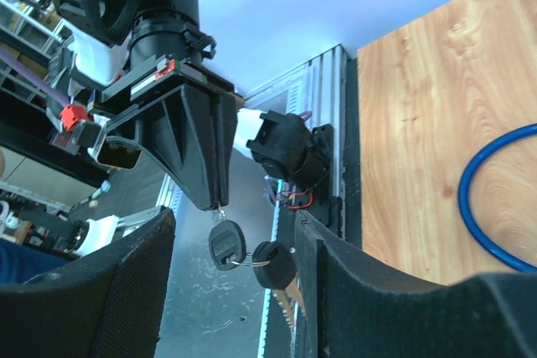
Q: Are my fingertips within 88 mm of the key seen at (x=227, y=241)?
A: yes
